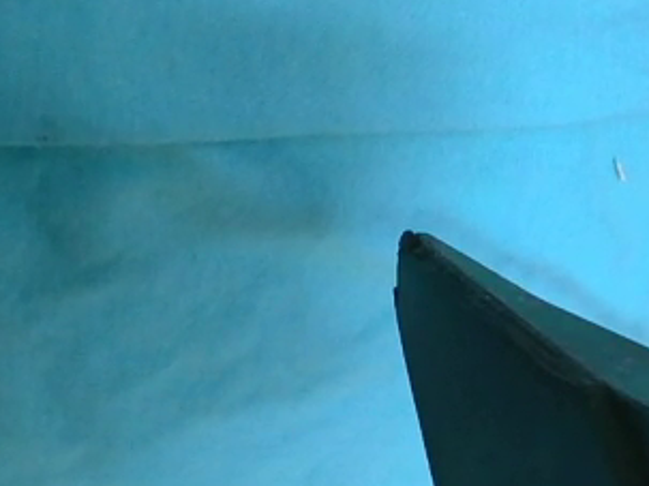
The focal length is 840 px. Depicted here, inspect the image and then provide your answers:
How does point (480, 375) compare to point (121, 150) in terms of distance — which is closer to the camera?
point (480, 375)

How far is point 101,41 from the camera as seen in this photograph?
0.15 m

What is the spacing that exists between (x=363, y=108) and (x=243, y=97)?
0.102ft

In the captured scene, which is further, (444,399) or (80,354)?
(80,354)

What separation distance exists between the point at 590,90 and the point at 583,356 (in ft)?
0.48

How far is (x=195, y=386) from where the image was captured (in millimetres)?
195

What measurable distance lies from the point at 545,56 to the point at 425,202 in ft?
0.15

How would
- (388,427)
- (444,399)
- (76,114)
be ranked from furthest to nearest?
(388,427)
(76,114)
(444,399)

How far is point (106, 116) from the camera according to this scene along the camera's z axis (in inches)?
6.06

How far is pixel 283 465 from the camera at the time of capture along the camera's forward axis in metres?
0.22

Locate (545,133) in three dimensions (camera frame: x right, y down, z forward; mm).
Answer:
(56, -29, 226)

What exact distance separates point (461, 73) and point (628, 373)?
0.12 meters

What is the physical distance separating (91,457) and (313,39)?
10.4cm

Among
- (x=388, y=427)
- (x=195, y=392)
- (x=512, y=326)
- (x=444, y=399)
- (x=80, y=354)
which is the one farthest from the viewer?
(x=388, y=427)

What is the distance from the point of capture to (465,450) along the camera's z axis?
12.0 centimetres

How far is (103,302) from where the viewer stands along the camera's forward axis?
0.17m

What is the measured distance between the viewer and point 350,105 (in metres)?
0.19

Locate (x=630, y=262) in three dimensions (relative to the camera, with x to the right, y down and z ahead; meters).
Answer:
(0.090, 0.005, 0.270)

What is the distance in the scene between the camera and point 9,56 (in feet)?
0.45

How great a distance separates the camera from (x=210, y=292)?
0.611ft

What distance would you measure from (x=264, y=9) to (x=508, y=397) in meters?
0.09

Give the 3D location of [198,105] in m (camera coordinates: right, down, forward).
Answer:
(-0.025, -0.027, 0.165)

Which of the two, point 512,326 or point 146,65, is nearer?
point 512,326
